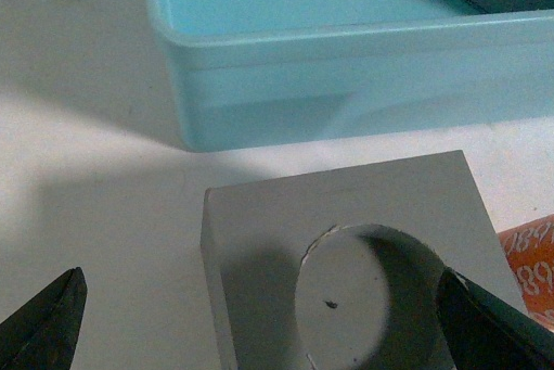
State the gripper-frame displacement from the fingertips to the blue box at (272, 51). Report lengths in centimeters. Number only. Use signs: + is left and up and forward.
[-1, 4, 6]
